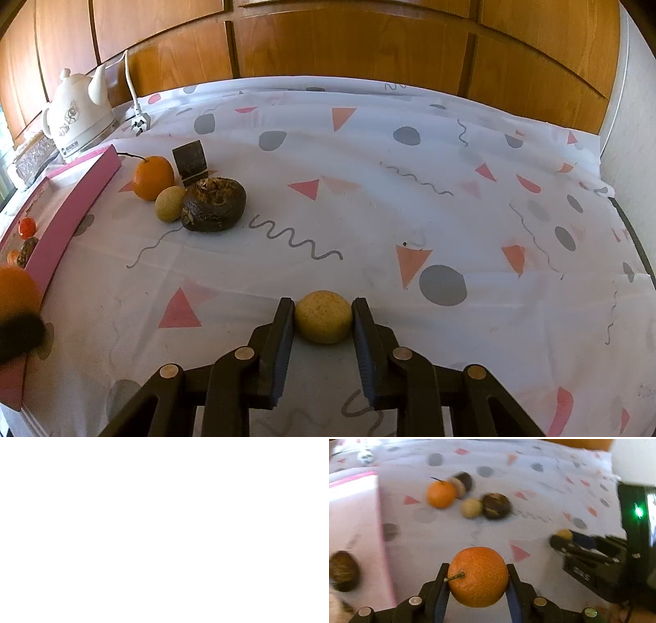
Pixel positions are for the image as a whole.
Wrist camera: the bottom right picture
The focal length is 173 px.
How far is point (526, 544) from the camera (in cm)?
21.8
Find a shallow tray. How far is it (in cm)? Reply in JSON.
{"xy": [356, 523], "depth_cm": 18.9}
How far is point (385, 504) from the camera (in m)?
0.224
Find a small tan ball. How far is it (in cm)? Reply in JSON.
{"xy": [471, 508], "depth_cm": 22.8}
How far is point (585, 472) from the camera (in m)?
0.411
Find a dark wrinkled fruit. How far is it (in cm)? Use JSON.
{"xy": [495, 505], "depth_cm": 23.3}
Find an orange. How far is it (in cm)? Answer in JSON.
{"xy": [478, 577], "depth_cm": 9.2}
